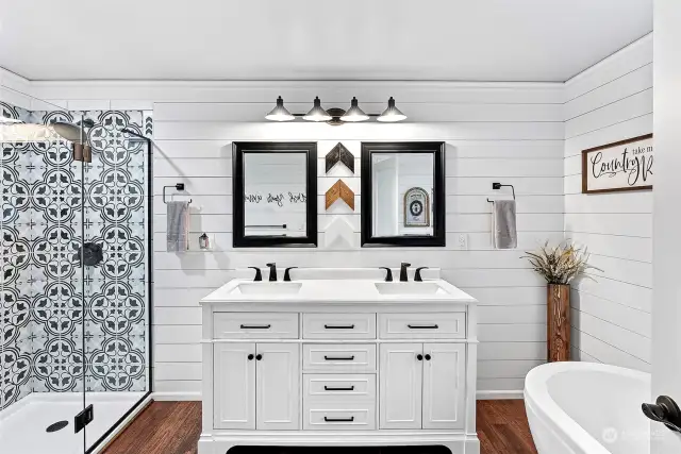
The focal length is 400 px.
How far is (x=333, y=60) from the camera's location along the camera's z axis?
108 inches

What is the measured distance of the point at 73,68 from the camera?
287cm

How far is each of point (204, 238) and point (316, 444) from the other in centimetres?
164

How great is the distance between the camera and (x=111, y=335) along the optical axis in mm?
2809

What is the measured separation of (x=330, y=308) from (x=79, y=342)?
1.60m

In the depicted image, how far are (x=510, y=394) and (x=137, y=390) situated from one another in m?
2.86

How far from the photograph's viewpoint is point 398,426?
2.41 metres

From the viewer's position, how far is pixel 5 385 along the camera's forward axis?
6.98ft

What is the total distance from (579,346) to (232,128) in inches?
121

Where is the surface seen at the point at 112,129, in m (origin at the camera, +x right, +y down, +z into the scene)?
(-1.60, -0.69, 2.84)

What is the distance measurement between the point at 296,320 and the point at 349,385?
500 mm

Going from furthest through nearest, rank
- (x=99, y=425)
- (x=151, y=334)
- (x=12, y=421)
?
1. (x=151, y=334)
2. (x=99, y=425)
3. (x=12, y=421)

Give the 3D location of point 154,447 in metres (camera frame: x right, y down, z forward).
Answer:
(-1.16, 1.37, 2.52)

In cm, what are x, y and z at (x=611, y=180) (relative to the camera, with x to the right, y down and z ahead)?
(175, -30, 261)

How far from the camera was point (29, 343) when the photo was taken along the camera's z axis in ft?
7.39

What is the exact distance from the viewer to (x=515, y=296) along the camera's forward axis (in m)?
3.15

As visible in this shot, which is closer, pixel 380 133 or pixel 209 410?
pixel 209 410

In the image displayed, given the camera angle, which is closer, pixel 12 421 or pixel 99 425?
pixel 12 421

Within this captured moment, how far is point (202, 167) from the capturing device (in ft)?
10.2

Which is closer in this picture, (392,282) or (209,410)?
(209,410)

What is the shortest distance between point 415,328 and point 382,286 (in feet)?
1.92

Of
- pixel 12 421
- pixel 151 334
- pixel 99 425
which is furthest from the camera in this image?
pixel 151 334

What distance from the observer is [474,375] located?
239 cm
